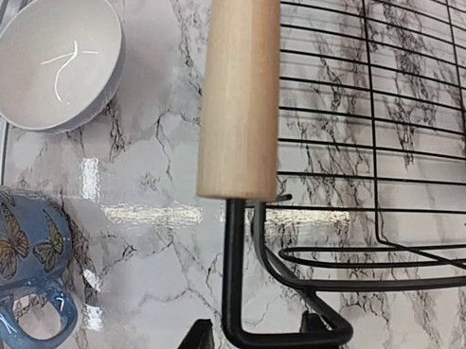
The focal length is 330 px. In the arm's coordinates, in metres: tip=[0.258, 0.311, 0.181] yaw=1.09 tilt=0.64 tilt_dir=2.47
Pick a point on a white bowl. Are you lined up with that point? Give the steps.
White bowl: at (58, 56)
Going straight down, the gripper lands at: (256, 329)
Error right in the image: about -0.153 m
Error up in the image: about 0.174 m
Image right, in the arm's axes = (cos(yaw), sin(yaw)) = (cos(1.09), sin(1.09)) = (0.462, 0.887)
Image up, in the arm's axes = (-sin(yaw), cos(yaw)) = (-0.887, 0.462)
Move = error right * image right + error up * image up = -0.153 * (0.462, 0.887) + 0.174 * (-0.887, 0.462) = (-0.225, -0.055) m
Target = tip + move = (0.258, 0.311) + (-0.225, -0.055) = (0.033, 0.256) m
Distance to move = sqrt((-0.225)^2 + (-0.055)^2) = 0.232 m
Lined up (within 0.02 m)? 0.232 >= 0.02, so no
